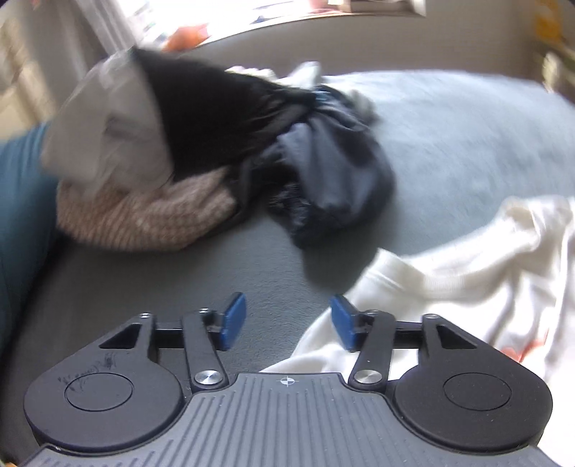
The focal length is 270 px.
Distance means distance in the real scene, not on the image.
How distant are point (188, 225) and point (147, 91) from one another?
0.176 m

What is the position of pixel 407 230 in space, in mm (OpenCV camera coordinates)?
(108, -9, 229)

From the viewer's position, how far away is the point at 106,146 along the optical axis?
24.8 cm

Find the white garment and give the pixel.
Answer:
(467,272)

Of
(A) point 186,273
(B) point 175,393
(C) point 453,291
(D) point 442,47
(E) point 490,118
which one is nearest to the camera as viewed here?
(B) point 175,393

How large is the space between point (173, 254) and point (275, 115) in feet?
0.635

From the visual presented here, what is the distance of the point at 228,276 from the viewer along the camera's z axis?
0.232 metres

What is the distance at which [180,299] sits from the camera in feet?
0.734

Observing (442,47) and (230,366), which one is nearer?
(230,366)

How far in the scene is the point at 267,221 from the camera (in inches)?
10.50

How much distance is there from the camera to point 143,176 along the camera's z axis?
0.910ft

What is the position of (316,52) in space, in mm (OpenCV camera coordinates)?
(125, -894, 1049)

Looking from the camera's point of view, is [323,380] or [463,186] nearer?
[323,380]

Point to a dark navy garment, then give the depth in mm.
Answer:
[323,172], 235 mm

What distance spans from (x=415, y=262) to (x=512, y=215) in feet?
0.443

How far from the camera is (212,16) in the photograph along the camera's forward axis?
47.95 inches

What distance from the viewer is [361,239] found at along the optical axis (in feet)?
0.771

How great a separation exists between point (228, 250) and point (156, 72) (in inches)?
9.41

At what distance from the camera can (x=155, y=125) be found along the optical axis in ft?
0.877
